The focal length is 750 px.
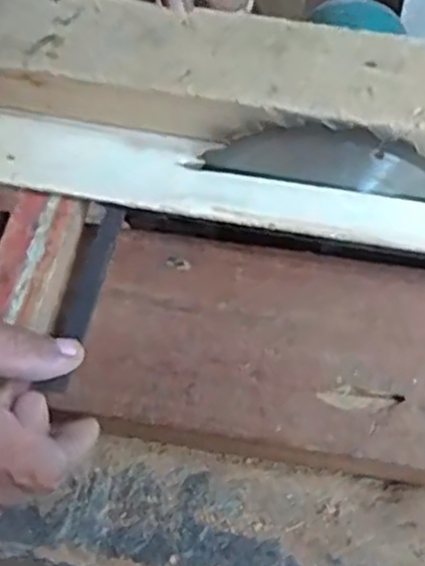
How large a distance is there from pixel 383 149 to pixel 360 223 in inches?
1.65

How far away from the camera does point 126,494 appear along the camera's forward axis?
0.38 meters

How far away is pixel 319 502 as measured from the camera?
1.238ft

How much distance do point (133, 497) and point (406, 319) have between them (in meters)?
0.17

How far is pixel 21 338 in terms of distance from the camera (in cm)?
34.4

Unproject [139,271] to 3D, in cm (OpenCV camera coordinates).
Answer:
(-3.9, -0.6, 41.1)

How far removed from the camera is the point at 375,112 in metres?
0.38

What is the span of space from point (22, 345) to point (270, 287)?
0.436ft

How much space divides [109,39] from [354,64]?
5.19 inches

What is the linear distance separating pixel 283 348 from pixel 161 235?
9.7cm

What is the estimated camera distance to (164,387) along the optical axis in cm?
37.6

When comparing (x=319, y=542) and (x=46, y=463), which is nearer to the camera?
(x=46, y=463)

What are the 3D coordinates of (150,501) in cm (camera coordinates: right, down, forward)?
(-3.1, 11.2, 38.1)

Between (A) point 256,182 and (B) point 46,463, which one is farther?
(A) point 256,182

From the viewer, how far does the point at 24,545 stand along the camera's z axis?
37.7 cm

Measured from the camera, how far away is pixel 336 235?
1.280 ft

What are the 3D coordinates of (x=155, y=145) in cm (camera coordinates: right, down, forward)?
(-3.1, -7.6, 42.2)

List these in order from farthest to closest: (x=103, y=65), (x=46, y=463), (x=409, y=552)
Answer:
(x=103, y=65) > (x=409, y=552) > (x=46, y=463)

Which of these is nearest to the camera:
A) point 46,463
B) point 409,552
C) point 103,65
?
point 46,463

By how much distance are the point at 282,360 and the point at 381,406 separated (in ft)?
0.18

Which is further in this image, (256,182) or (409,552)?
(256,182)

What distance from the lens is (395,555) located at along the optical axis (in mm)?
361

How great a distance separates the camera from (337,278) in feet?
1.31
